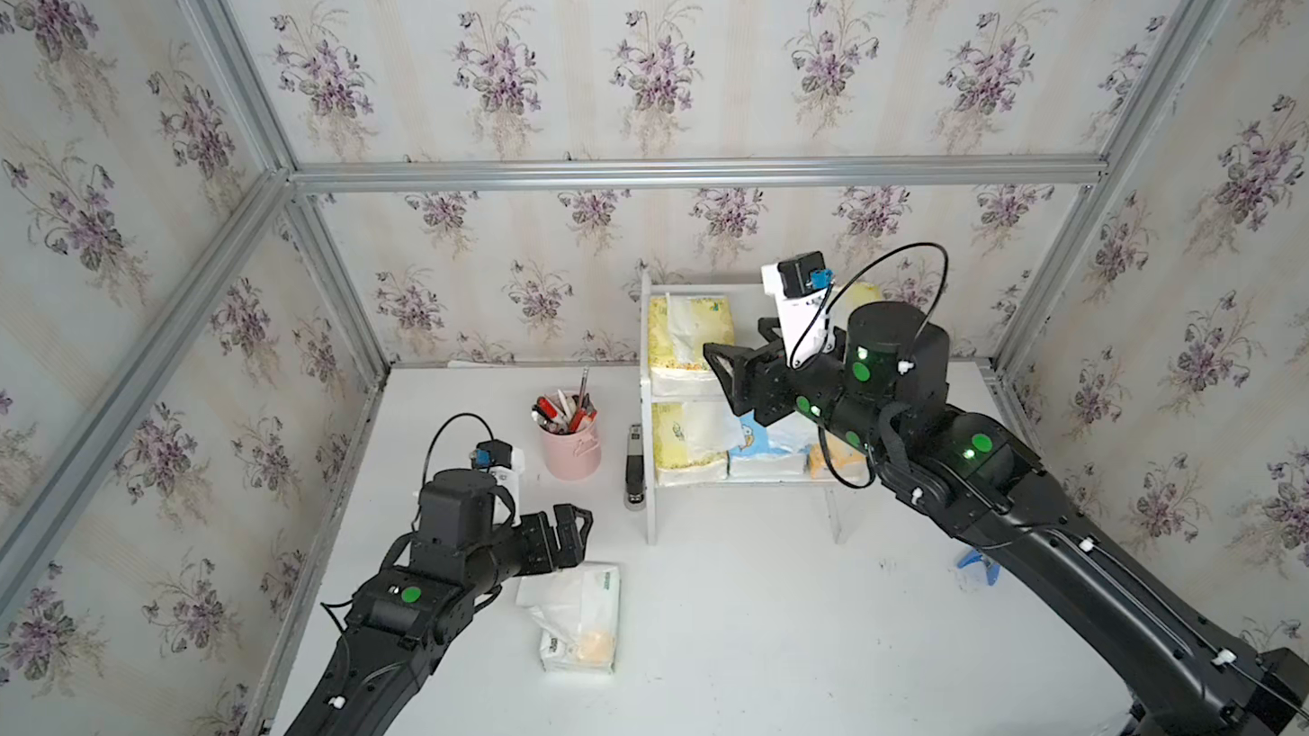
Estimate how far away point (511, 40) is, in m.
0.851
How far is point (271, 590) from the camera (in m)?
0.937
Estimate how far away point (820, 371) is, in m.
0.555
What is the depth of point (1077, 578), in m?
0.433
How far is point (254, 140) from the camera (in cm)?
88.8
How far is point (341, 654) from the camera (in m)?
0.496
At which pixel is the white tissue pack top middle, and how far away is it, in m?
(574, 608), 0.871 m
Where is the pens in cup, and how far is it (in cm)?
(561, 415), 102.2 cm
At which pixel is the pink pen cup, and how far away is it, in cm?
(569, 456), 100.9 cm
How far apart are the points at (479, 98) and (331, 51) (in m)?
0.185
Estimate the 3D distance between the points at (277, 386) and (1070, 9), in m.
1.186
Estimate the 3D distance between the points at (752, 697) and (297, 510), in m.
0.730
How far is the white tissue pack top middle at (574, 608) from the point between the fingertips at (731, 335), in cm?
44.0
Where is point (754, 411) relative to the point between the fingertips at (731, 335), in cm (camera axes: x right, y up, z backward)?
1.4, -7.7, 6.7
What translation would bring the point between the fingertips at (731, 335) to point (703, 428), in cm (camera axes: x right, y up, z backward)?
-1.8, -9.4, -22.0
